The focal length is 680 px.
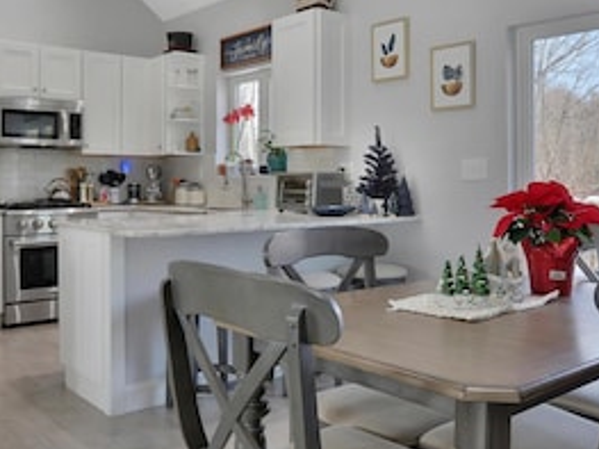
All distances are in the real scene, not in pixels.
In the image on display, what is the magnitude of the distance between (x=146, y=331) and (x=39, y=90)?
318 centimetres

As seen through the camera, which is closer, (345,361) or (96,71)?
(345,361)

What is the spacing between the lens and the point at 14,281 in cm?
528

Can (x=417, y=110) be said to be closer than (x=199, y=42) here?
Yes

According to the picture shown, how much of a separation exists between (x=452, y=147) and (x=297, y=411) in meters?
3.26

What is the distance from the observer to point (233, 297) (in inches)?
51.6

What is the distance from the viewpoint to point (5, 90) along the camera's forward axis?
5543mm

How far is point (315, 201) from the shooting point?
181 inches

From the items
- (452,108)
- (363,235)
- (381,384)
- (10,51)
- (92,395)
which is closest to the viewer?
(381,384)

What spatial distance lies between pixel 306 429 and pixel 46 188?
5.47 metres

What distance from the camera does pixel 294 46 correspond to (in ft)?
16.3

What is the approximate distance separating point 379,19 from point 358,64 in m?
0.36

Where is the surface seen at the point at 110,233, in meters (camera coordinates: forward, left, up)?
(3.21, 0.89, -0.04)

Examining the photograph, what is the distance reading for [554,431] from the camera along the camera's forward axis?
177 cm

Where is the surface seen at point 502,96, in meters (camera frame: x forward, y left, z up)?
(3.96, -1.18, 0.75)

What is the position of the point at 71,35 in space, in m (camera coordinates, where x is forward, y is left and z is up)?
(6.24, 2.12, 1.77)

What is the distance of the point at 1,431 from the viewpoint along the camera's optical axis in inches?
123

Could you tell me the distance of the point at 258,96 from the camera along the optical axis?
5972 millimetres

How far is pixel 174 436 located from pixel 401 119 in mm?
2525

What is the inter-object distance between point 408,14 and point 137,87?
2947 millimetres

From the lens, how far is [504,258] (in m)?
2.16

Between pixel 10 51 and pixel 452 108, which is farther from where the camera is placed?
pixel 10 51

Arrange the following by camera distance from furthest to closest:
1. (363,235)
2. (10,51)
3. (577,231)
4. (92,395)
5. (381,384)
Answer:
(10,51)
(92,395)
(363,235)
(577,231)
(381,384)
